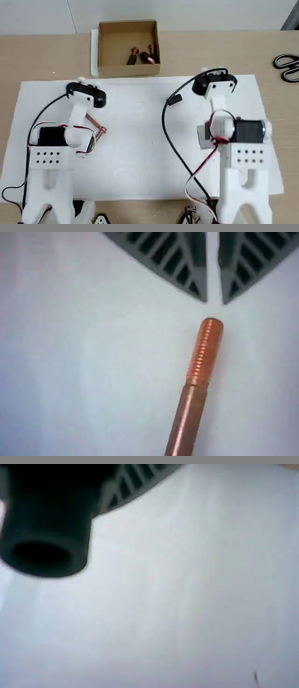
the spot at 297,285 depth value = 172 mm
